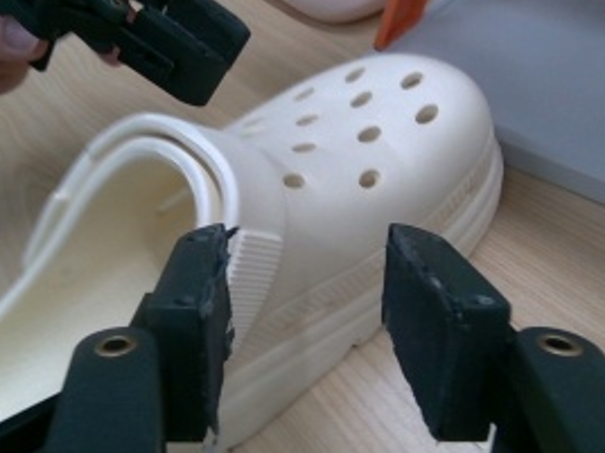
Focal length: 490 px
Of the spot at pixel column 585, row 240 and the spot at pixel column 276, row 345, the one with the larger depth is the spot at pixel column 585, row 240.
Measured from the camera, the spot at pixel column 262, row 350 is 16.3 cm away.
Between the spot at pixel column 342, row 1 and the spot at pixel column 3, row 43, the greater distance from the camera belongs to the spot at pixel column 342, row 1.
